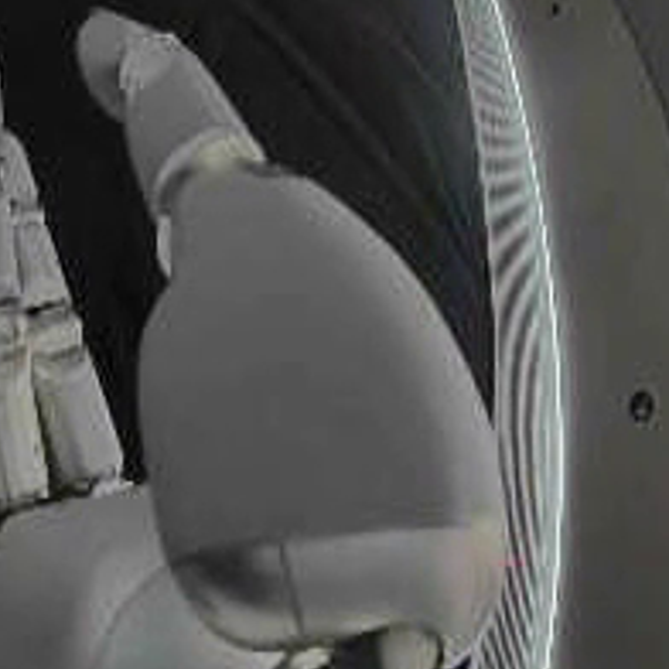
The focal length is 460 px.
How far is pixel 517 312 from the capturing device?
173.1 centimetres

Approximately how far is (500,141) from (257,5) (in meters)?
1.364

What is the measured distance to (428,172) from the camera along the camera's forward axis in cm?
150.3

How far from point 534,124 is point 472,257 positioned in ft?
1.976

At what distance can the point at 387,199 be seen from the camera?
1243mm

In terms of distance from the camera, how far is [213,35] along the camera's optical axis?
0.818 m

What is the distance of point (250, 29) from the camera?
913 millimetres

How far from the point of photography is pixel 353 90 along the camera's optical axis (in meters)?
1.208

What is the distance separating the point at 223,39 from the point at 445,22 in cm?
165.4

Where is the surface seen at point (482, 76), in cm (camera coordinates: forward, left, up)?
(212.1, -77.7, 92.5)

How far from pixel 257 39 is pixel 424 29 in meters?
1.168

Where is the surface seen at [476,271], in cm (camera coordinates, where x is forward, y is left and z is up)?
(170.0, -51.8, 16.3)

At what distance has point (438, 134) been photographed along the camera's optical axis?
165.5cm

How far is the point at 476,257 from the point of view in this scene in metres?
1.729

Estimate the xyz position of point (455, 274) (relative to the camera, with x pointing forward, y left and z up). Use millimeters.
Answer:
(1533, -397, 142)

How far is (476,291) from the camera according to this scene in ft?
5.479
